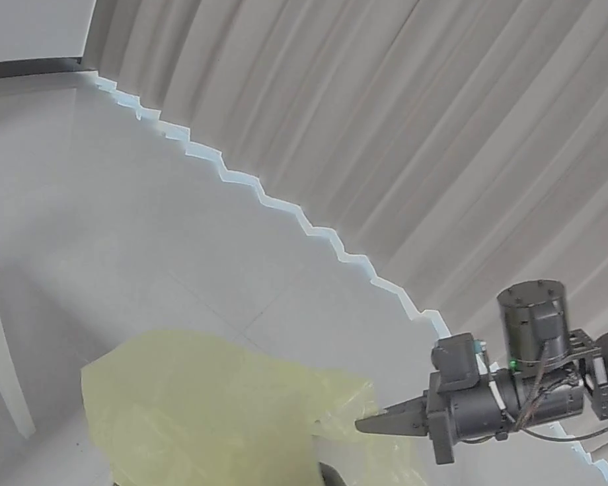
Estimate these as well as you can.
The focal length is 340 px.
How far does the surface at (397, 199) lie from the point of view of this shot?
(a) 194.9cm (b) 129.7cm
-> b
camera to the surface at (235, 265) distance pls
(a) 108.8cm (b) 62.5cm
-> a
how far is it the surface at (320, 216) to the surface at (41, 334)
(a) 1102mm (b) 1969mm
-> a
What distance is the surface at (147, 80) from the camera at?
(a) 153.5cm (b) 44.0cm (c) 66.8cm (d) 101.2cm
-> a
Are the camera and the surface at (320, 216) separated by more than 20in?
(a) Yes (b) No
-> a
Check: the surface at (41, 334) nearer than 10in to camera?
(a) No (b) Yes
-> a
